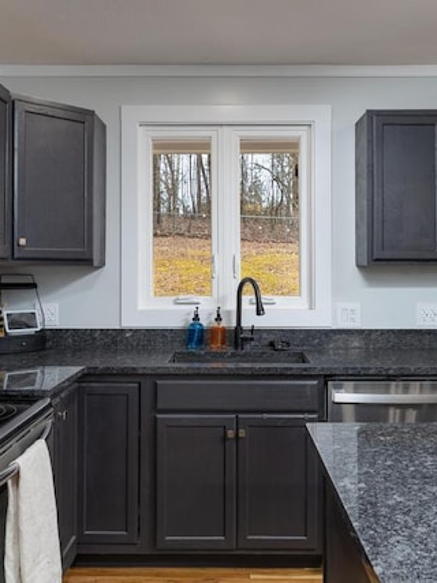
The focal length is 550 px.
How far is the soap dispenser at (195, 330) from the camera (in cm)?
287.3
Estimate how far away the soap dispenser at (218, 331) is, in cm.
287.1
